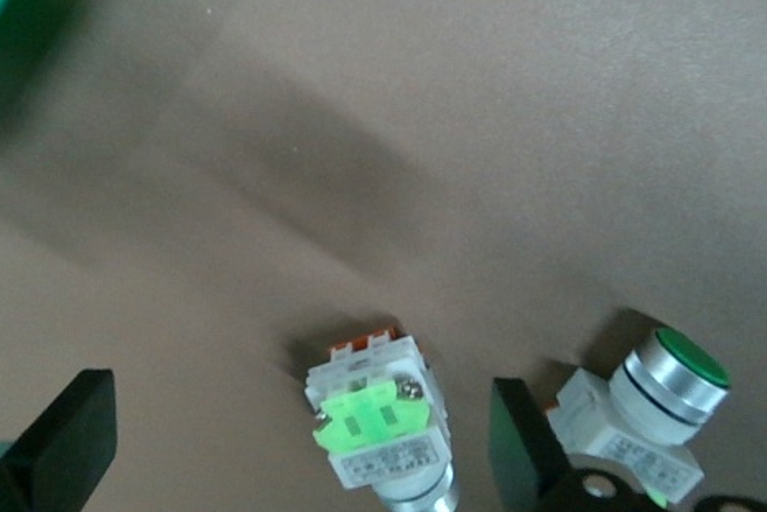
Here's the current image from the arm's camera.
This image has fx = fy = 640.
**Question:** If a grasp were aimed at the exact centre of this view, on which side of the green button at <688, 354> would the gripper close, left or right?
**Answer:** left

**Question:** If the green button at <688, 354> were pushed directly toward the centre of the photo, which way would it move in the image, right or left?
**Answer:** left

